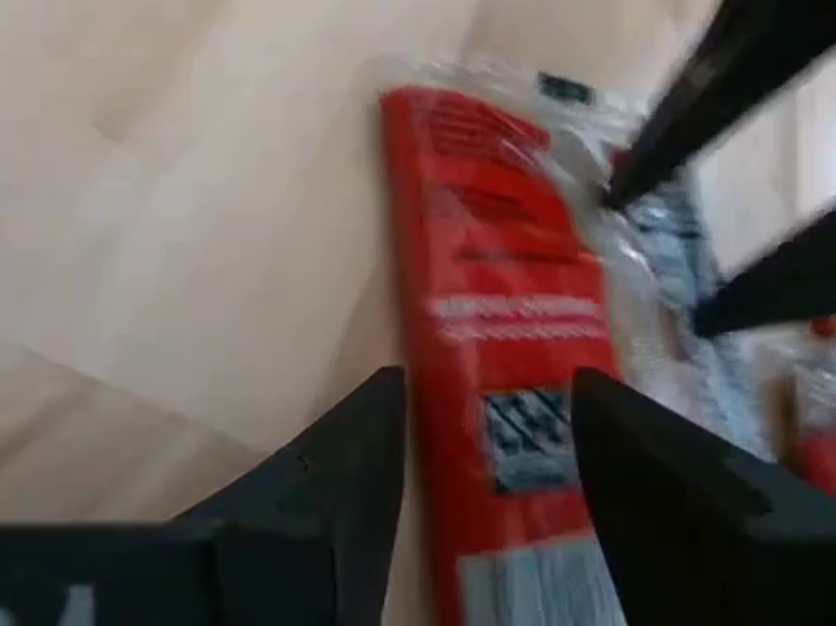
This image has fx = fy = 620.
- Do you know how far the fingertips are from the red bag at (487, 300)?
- It's 0.6 inches.
